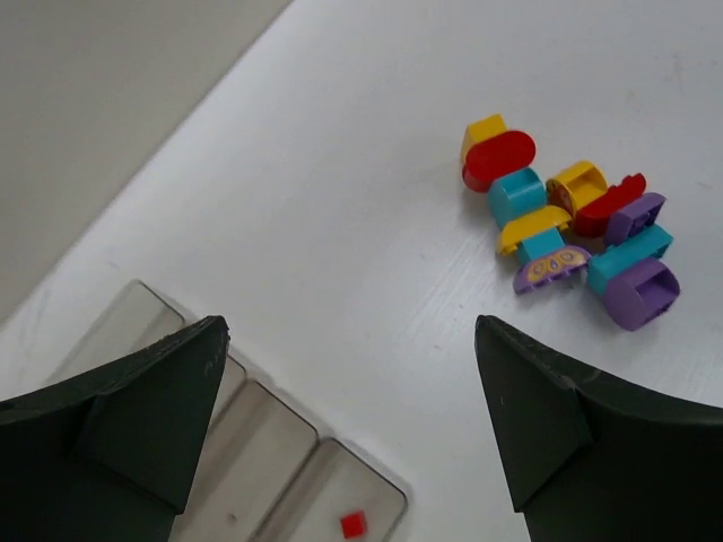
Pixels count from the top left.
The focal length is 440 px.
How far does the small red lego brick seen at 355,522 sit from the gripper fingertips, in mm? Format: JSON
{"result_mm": 262}
